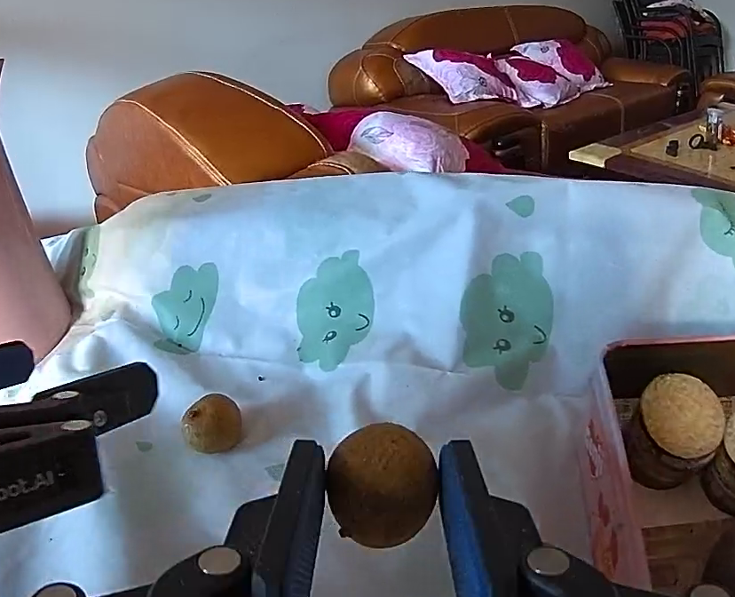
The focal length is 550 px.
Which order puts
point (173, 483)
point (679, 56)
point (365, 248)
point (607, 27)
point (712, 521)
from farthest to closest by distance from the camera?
point (607, 27), point (679, 56), point (365, 248), point (173, 483), point (712, 521)

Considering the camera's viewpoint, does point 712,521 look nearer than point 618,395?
Yes

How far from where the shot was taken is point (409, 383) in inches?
9.18

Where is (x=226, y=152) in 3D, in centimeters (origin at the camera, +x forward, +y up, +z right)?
(110.0, 30.9, -29.7)

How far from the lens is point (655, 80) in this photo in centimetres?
281.1

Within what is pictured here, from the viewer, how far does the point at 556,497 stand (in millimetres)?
179

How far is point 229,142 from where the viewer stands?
1.12 meters

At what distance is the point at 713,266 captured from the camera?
0.22 metres

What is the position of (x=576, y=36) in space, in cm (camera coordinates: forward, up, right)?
(304.2, 169.4, 133.4)

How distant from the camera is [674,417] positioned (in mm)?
159

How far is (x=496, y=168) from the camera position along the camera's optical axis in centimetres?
146.3

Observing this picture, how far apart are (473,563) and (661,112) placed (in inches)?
130.37

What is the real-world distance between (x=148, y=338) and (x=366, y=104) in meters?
2.27

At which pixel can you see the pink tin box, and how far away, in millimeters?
[612, 484], 138 millimeters

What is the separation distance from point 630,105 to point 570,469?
2.82 m

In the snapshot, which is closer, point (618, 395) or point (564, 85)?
point (618, 395)

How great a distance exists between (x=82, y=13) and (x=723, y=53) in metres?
4.19

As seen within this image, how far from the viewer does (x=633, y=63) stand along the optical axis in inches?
117.18

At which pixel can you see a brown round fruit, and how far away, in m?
(380, 484), 0.110 m
